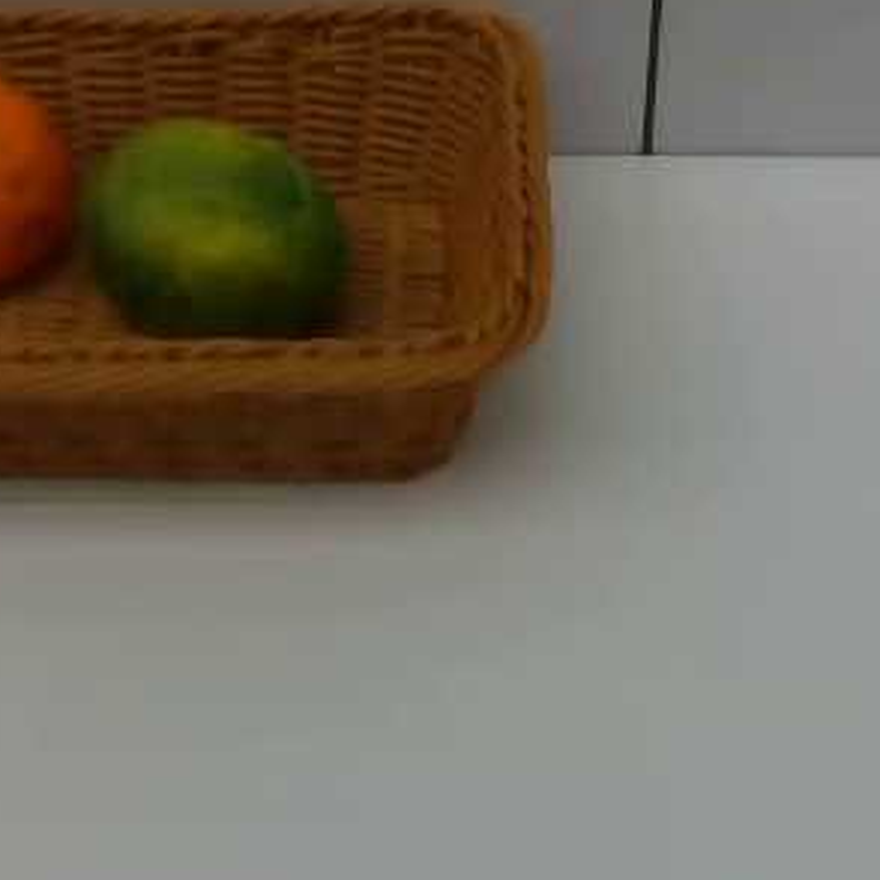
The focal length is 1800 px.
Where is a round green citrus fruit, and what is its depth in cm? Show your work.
Pixel: (211, 225)
Endpoints: (85, 228), (342, 228)
Apparent size = 342 - 85 = 257 px
Real size ≈ 7.7 cm
Distance from the camera = focal length · real size / apparent size = 1800 · 7.7 / 257 = 53.9 cm
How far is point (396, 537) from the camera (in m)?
0.530
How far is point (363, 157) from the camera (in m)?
0.623
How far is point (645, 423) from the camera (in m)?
0.563
